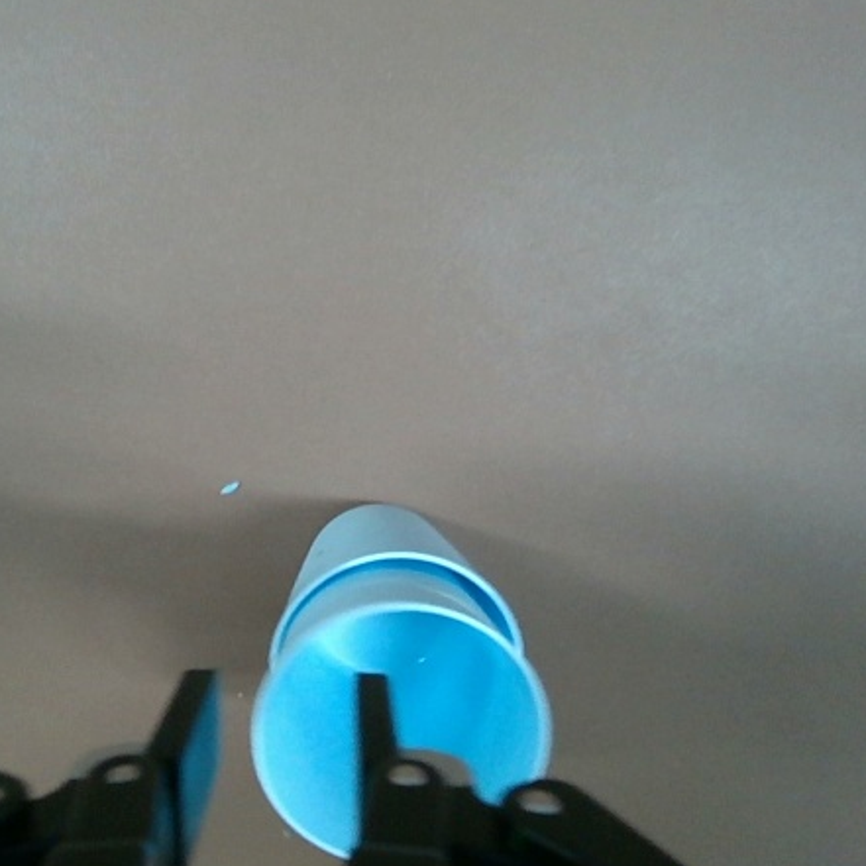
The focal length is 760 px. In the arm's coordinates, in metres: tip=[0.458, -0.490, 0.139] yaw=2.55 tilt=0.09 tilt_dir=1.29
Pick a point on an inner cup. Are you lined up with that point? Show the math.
Inner cup: at (474, 694)
Spot straight below the gripper: (288, 671)
Offset right in the picture: about 0.055 m
Offset up in the picture: about -0.021 m
Picture right, in the arm's axes = (cos(yaw), sin(yaw)) = (cos(2.55), sin(2.55)) = (-0.830, 0.558)
Picture up, in the arm's axes = (-sin(yaw), cos(yaw)) = (-0.558, -0.830)
Move = offset right * picture right + offset up * picture up = 0.055 * (-0.830, 0.558) + (-0.021) * (-0.558, -0.830) = (-0.034, 0.048) m
New position = tip + move = (0.458, -0.490) + (-0.034, 0.048) = (0.424, -0.442) m
Distance to move = sqrt((-0.034)^2 + 0.048^2) = 0.059 m
Lined up (within 0.02 m)? 0.059 >= 0.02, so no
